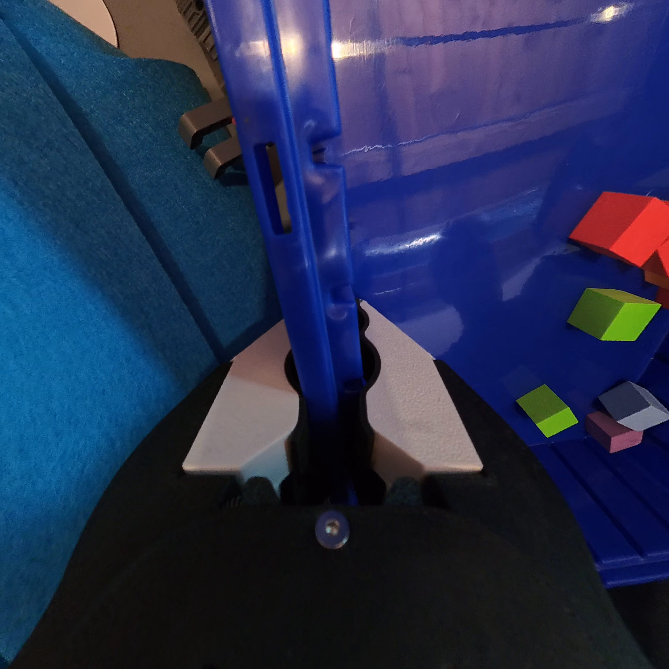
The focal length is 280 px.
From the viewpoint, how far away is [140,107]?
13.0 centimetres

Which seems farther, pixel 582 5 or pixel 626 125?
pixel 626 125

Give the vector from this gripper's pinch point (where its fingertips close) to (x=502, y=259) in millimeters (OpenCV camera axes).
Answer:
(98, -28, 12)

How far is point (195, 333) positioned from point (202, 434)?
53 millimetres

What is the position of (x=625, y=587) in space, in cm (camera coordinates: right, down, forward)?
(30.0, 26.1, 29.0)

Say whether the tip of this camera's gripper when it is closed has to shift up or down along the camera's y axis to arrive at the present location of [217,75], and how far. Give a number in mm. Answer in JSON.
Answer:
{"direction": "up", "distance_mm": 185}

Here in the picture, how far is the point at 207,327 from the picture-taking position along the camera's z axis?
0.397 feet

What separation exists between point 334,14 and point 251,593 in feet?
0.561

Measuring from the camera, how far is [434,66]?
0.383ft

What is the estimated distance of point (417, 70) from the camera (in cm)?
11.7

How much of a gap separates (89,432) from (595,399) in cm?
32.7

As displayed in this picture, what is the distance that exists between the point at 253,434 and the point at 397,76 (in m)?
0.148

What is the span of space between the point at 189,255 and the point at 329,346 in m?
0.090

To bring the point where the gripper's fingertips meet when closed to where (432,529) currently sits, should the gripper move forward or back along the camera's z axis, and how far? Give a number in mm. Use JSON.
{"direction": "back", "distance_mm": 102}

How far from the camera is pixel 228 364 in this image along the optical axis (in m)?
0.092

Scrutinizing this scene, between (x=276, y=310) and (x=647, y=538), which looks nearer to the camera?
(x=276, y=310)

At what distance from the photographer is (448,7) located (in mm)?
108

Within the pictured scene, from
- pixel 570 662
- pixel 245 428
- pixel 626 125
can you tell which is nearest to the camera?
pixel 570 662

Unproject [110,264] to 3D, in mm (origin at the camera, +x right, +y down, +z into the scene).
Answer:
(-73, -23, 91)

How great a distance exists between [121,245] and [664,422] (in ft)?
1.228

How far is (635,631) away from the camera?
0.275 metres

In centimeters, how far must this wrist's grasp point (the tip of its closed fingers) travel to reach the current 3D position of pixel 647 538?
27.8

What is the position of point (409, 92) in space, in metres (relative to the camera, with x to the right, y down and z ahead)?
(0.032, -0.104, 0.120)

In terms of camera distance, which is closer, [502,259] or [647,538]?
[502,259]

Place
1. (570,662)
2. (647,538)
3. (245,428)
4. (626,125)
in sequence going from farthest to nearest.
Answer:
(647,538)
(626,125)
(245,428)
(570,662)

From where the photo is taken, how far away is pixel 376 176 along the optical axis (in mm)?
136

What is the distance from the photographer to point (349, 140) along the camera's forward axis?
12.7 cm
